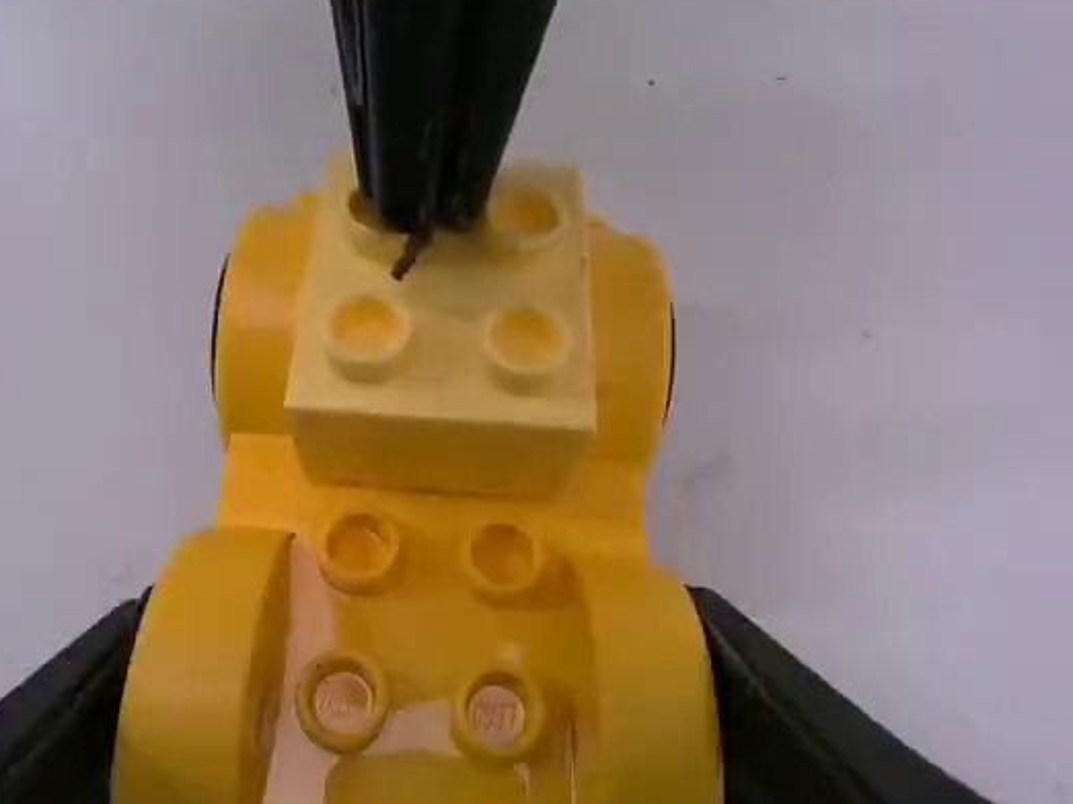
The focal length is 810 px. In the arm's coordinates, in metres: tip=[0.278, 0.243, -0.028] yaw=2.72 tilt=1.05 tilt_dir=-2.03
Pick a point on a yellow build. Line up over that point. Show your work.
Yellow build: pixel (260, 338)
Spot straight below the gripper: (423, 640)
Offset right in the picture ~ -0.019 m
Offset up in the picture ~ 0.029 m
Picture right, in the arm's axes = (cos(yaw), sin(yaw)) = (cos(2.72), sin(2.72)) = (-0.912, 0.409)
Picture up, in the arm's axes = (-sin(yaw), cos(yaw)) = (-0.409, -0.912)
Move = offset right * picture right + offset up * picture up = -0.019 * (-0.912, 0.409) + 0.029 * (-0.409, -0.912) = (0.005, -0.034) m
Target = tip + move = (0.278, 0.243) + (0.005, -0.034) = (0.283, 0.209) m
Distance to move = sqrt(0.005**2 + (-0.034)**2) = 0.034 m
Lined up before moving (within 0.02 m)? 0.034 >= 0.02, so no
